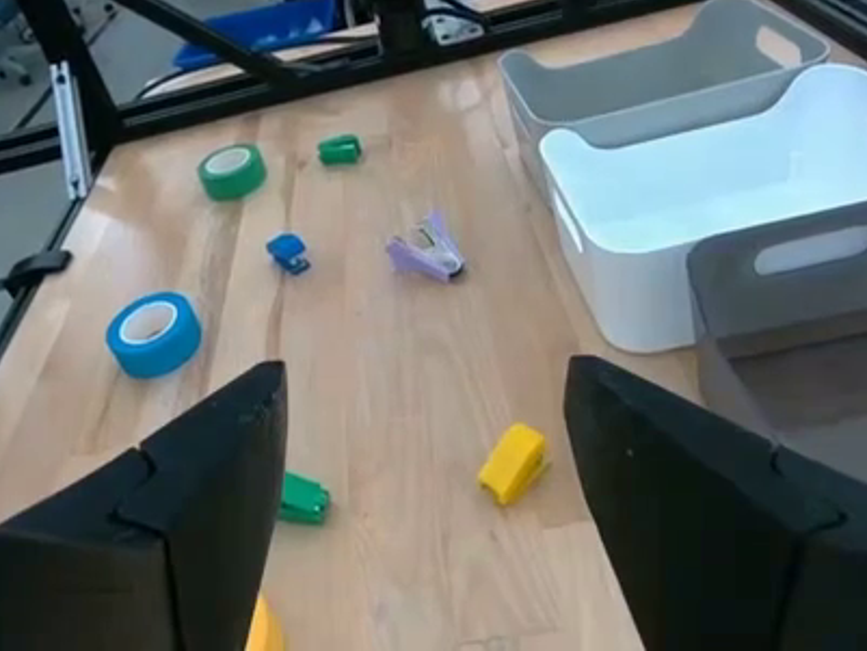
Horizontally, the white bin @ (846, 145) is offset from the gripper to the right.
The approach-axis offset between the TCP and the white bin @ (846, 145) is 0.330 meters.
